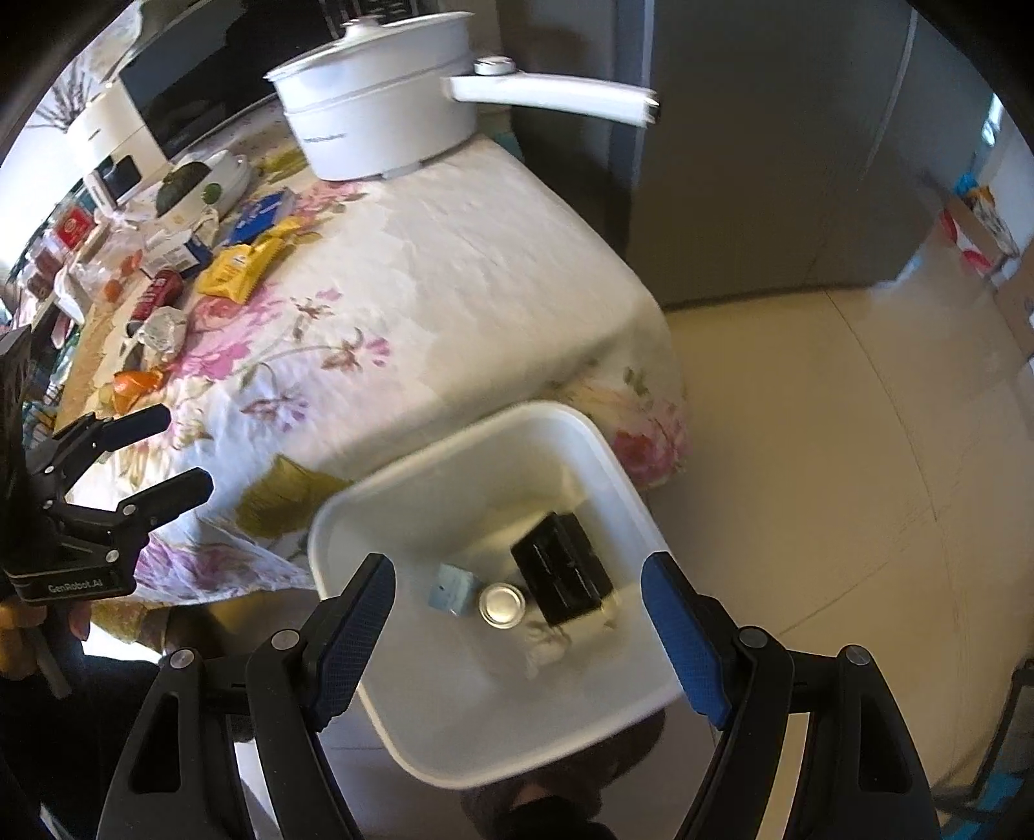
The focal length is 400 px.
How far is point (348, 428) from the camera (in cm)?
22.4
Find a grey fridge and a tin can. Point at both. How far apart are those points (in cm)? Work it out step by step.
Grey fridge: pixel (775, 161), depth ≈ 31.3 cm
Tin can: pixel (501, 604), depth ≈ 39.5 cm
Offset across the image ≈ 61.6 cm
Depth offset = 39.5 - 31.3 = 8.2 cm
Straight-line distance = sqrt(offset across the image^2 + depth offset^2) = sqrt(61.6^2 + 8.2^2) = 62.1 cm
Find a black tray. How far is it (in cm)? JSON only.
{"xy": [562, 569], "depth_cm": 39.7}
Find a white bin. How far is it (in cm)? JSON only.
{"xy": [607, 466], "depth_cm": 25.7}
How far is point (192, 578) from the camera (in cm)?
27.3
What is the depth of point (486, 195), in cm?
30.8
